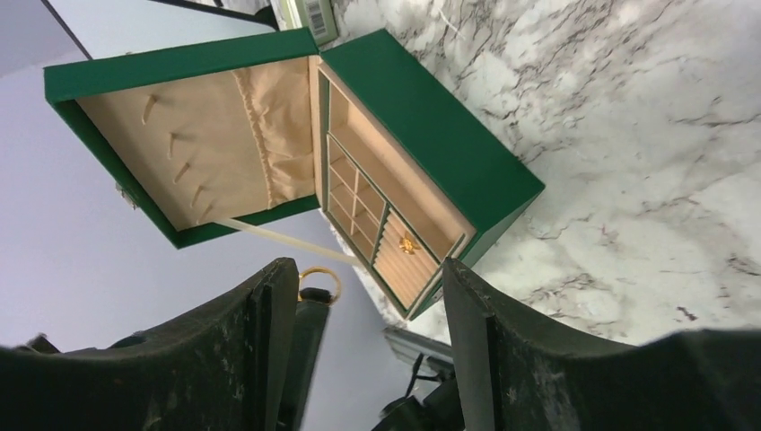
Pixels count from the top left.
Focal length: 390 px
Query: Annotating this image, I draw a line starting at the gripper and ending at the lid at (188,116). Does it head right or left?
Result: left
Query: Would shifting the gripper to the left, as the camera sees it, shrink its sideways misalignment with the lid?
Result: yes
